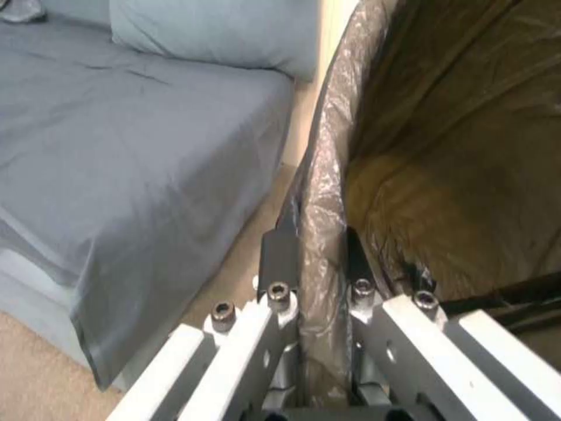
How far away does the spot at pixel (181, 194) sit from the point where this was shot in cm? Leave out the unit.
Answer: 45.4
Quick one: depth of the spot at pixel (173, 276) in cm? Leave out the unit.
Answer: 46.4
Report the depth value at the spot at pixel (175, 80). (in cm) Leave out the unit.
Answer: 71.5
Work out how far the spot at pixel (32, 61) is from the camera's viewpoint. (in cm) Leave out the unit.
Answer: 70.9
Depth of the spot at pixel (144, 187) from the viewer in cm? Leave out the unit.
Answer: 41.1
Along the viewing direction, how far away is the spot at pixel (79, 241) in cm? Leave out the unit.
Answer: 32.9
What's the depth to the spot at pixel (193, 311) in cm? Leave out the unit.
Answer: 64.0
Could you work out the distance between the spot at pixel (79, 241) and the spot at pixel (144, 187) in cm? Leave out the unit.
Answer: 10.4
